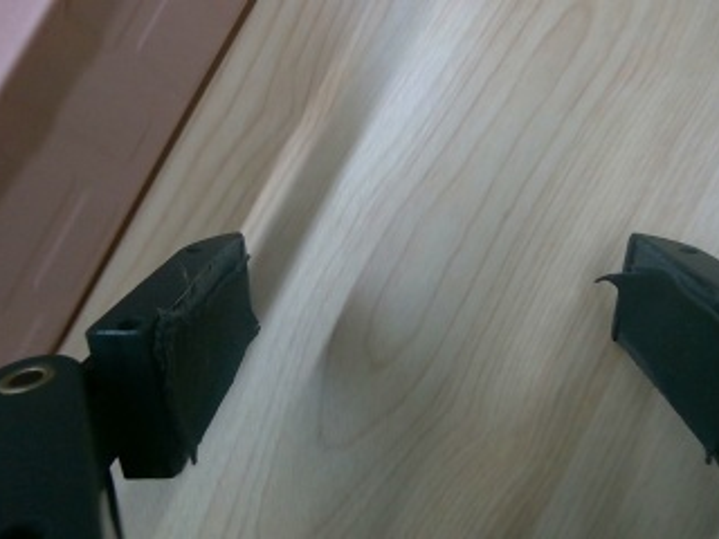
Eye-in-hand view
What is the depth value of the point at 108,205 (cm)?
13.4
Is the camera closer to the point at 90,275 than to the point at 108,382? Return a boolean.
false
How far away does the point at 131,180 sit from the point where this was shot (cm)?
13.7
how far is it the point at 131,180 to the point at 108,205
Answer in cm.
0.9
